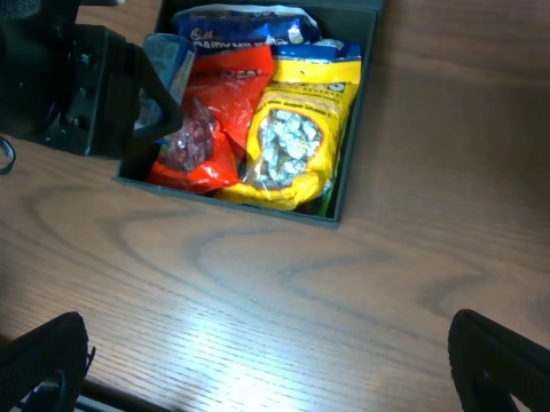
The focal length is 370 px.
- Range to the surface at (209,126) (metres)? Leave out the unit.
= 0.340
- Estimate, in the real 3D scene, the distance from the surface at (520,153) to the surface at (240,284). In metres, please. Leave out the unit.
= 0.295
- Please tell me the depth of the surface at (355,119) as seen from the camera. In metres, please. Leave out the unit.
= 0.299
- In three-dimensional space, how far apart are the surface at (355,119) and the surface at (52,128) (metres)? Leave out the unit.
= 0.214
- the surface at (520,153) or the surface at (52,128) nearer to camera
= surface at (52,128)
